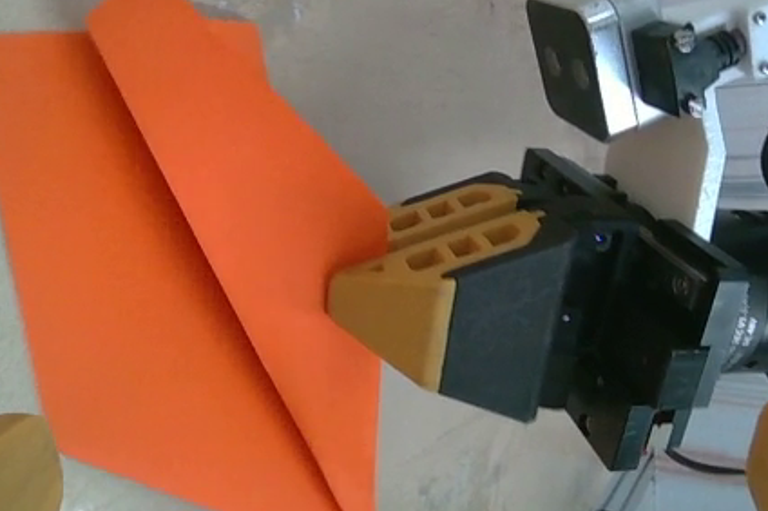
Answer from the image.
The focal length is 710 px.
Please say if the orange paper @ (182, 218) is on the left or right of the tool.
left
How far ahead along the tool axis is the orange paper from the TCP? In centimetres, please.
10.5 cm
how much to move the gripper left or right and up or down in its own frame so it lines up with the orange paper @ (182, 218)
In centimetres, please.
left 6.0 cm; down 2.6 cm
